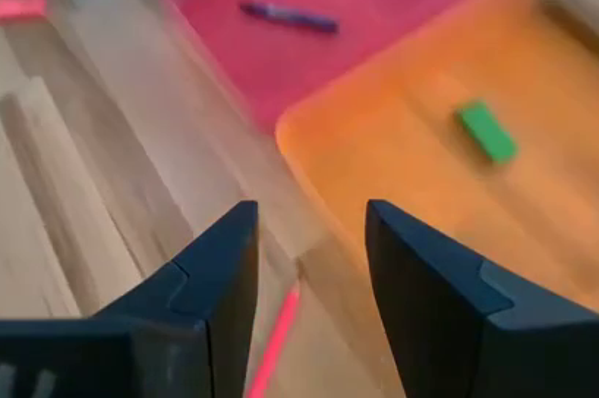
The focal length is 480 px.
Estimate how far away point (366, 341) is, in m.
0.283
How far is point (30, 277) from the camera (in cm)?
31.9
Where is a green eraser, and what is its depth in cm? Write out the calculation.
Location: (486, 132)
Edge pixels: (467, 105), (508, 160)
Apparent span = √((508 − 467)² + (160 − 105)²) = 69 px
Actual span ≈ 4.7 cm
Distance = focal length × actual span ÷ apparent span = 480 × 4.7 ÷ 69 = 32.7 cm
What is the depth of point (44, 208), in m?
0.342
